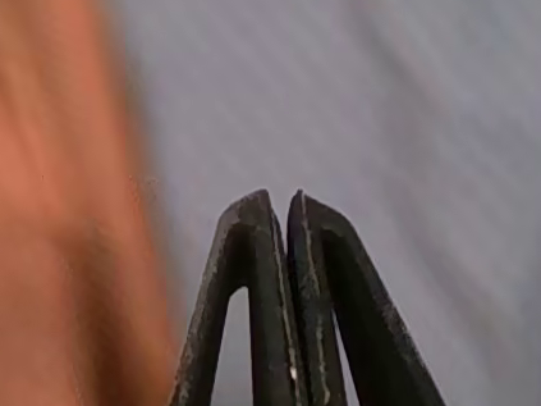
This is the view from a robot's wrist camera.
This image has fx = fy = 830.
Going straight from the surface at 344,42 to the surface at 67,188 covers 76 mm.
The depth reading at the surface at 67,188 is 196 mm.
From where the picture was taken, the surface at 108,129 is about 194 mm away.
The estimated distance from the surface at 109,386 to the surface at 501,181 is 106 mm.
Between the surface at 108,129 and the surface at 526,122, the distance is 99 mm.
